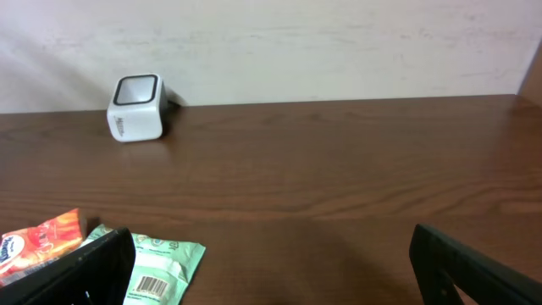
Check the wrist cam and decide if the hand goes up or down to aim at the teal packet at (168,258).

Down.

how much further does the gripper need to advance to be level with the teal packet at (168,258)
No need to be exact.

12 cm.

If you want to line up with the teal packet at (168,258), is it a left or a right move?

Left.

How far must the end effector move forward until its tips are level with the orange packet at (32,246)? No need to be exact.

13 cm.

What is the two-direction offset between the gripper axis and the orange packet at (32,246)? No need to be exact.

23 cm to the left, then 12 cm down.

